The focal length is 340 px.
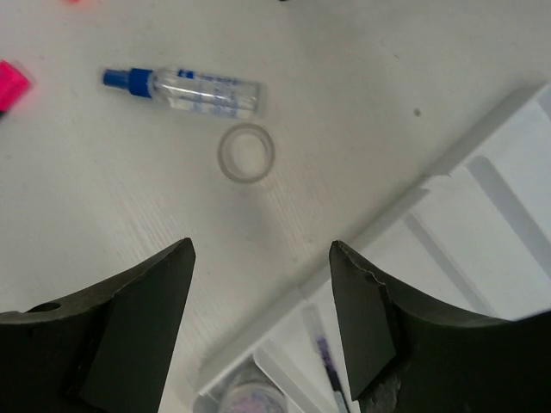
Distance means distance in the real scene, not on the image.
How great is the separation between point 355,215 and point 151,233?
187 millimetres

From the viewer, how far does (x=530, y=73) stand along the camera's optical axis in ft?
1.057

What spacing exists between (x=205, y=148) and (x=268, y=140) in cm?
5.7

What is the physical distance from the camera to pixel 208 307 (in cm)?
31.1

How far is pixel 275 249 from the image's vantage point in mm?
313

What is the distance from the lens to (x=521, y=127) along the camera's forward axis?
31.9 centimetres

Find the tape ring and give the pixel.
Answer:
(246,152)

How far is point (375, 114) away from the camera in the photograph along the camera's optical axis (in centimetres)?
31.2

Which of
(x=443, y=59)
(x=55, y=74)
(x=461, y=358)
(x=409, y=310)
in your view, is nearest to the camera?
(x=461, y=358)

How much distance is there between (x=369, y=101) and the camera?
31.1cm

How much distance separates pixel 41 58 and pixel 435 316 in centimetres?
35.1

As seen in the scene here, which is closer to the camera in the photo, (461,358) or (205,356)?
(461,358)

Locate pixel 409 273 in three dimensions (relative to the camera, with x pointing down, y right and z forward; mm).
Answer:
(59, 128, 322)

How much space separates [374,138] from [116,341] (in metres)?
0.285

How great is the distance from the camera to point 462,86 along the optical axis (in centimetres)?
31.7

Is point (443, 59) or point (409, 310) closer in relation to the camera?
point (409, 310)

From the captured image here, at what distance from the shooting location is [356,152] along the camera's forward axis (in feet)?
1.027

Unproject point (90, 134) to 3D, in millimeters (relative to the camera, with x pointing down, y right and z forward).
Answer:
(-67, -162, 292)
